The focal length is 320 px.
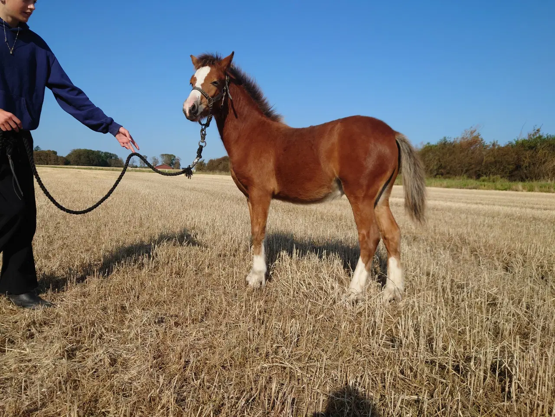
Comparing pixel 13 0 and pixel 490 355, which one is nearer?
pixel 490 355

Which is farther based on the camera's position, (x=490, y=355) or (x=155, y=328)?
(x=155, y=328)

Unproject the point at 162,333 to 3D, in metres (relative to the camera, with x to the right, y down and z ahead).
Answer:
(-0.99, 1.08, 2.73)

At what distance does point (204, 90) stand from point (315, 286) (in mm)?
2828

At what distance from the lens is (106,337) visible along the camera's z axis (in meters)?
2.65

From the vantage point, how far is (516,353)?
90.3 inches

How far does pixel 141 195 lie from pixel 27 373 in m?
12.8

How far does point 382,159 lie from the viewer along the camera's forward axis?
356cm

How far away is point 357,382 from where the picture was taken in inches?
85.7

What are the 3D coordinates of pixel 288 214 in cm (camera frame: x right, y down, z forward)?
(33, 19, 958)

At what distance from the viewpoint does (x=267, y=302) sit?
11.6 ft

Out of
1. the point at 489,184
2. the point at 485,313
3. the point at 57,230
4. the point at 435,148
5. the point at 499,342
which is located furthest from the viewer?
the point at 435,148

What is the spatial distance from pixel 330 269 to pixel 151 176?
3798 centimetres

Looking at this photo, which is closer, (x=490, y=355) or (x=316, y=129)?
(x=490, y=355)

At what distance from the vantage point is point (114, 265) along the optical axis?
177 inches

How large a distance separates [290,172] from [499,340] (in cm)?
267

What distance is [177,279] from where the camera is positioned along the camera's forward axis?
3.99m

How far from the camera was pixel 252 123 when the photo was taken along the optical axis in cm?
442

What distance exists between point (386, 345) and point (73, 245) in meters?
5.22

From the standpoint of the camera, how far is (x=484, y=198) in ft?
56.5

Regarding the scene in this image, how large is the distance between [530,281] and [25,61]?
631 centimetres

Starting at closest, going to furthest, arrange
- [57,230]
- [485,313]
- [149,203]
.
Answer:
[485,313] < [57,230] < [149,203]

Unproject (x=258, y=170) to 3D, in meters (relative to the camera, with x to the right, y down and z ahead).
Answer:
(-0.25, -0.49, 4.12)
